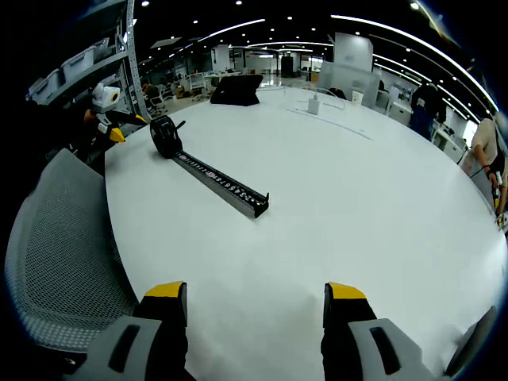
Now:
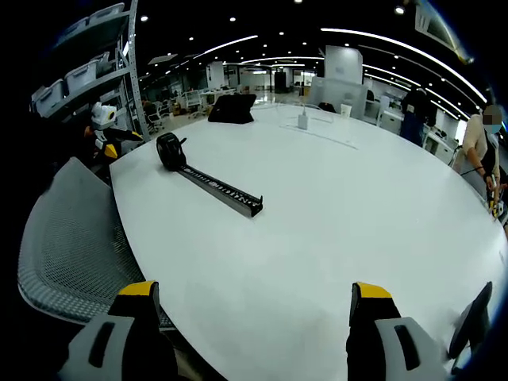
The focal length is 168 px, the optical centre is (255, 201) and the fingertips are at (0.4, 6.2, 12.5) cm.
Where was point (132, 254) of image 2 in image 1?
[120, 259]
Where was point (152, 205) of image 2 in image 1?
[143, 199]
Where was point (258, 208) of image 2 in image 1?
[263, 207]
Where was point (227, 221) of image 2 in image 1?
[227, 221]
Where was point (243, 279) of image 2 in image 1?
[241, 290]
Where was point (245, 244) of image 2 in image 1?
[246, 253]
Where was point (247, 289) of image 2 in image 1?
[245, 301]
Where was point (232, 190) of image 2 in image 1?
[233, 183]
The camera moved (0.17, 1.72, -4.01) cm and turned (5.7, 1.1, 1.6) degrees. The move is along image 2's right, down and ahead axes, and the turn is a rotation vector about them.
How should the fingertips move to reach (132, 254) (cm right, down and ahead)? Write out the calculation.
In image 1: (120, 259)
Lens distortion: too large to triangulate
Estimated depth ≈ 19.2 cm
Right of the camera ≈ -18.2 cm
Down from the camera ≈ 7.9 cm
Offset = (right, down, depth) - fingertips = (-18.2, 7.9, 19.2) - (0.4, 6.2, 12.5) = (-18.6, 1.7, 6.7) cm
Between the fingers? no
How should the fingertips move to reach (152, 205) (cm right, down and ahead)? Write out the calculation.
In image 1: (143, 199)
Lens distortion: too large to triangulate
Estimated depth ≈ 27.0 cm
Right of the camera ≈ -19.0 cm
Down from the camera ≈ 0.7 cm
Offset = (right, down, depth) - fingertips = (-19.0, 0.7, 27.0) - (0.4, 6.2, 12.5) = (-19.4, -5.5, 14.5) cm
Between the fingers? no
